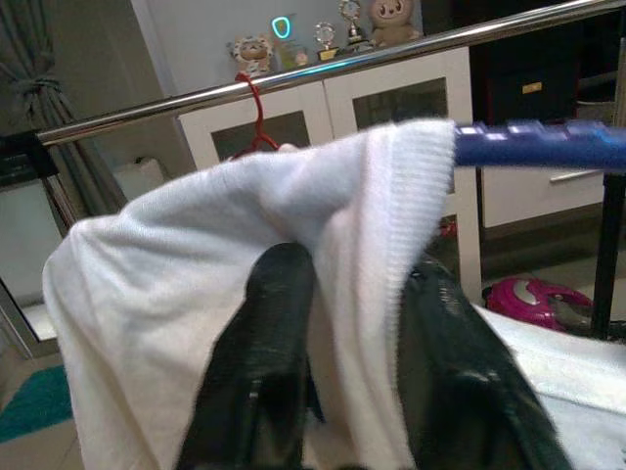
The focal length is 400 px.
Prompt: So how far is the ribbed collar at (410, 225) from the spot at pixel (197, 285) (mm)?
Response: Approximately 69 mm

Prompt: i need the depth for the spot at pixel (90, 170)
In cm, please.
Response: Approximately 110.7 cm

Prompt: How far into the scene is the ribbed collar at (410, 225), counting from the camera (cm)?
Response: Approximately 7.4 cm

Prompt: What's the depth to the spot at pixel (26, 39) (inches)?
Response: Approximately 41.2 in

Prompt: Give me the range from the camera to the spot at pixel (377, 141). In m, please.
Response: Approximately 0.077 m

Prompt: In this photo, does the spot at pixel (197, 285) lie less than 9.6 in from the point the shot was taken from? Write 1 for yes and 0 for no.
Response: 1

